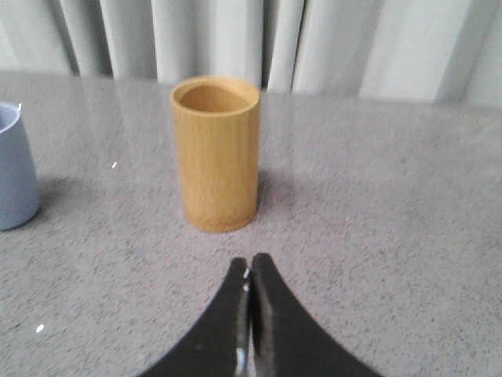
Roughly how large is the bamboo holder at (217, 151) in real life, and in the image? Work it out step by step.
True size ≈ 15.0 cm
Edge pixels: (215, 75), (215, 232)
Size in the image = 232 - 75 = 157 px
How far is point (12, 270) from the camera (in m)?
0.340
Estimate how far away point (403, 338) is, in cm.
29.3
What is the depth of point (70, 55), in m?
0.708
